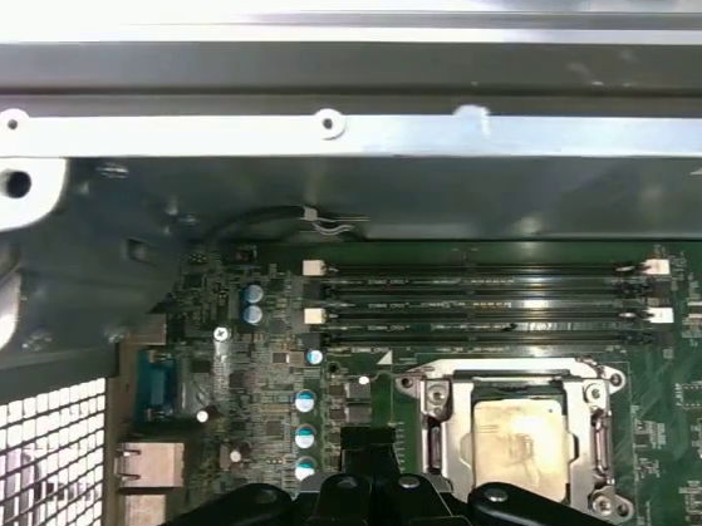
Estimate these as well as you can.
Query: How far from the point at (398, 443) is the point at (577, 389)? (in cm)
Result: About 8.1 cm.
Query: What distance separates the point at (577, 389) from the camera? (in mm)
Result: About 218 mm.
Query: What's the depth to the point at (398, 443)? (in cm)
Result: About 21.9 cm.
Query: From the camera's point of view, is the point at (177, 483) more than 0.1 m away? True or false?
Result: True.
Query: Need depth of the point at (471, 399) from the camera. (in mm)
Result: About 216 mm.
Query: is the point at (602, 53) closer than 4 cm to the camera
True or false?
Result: False.
